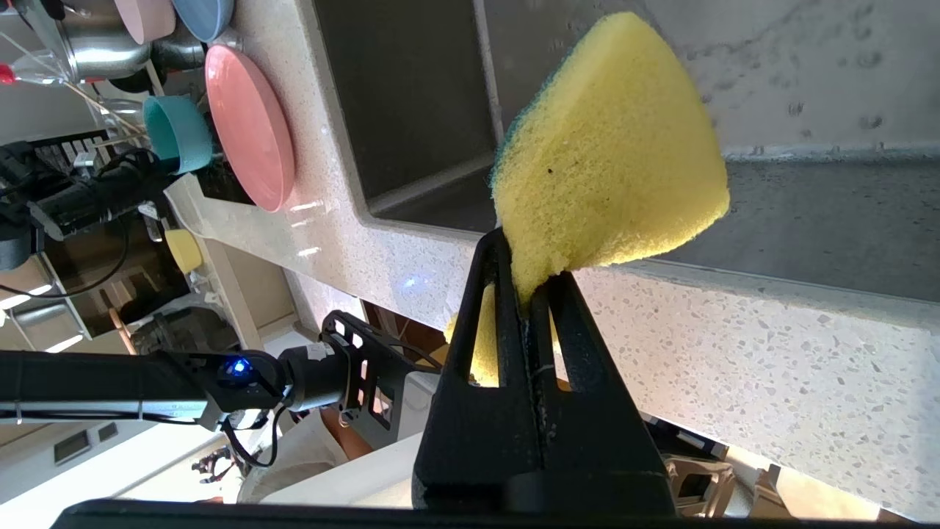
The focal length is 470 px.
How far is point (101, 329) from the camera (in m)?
1.28
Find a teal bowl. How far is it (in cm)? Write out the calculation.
Location: (178, 129)
Edge pixels: (167, 96), (190, 170)
Size in the image = √((190 − 167)² + (170 − 96)²) = 77 px
Real size ≈ 10.6 cm
Distance = focal length × real size / size in the image = 470 × 10.6 / 77 = 64.7 cm
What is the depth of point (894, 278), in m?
0.21
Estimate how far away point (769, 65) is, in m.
0.37
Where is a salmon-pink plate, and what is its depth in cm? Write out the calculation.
Location: (250, 120)
Edge pixels: (224, 46), (279, 208)
Size in the image = √((279 − 224)² + (208 − 46)²) = 171 px
Real size ≈ 19.3 cm
Distance = focal length × real size / size in the image = 470 × 19.3 / 171 = 53.0 cm
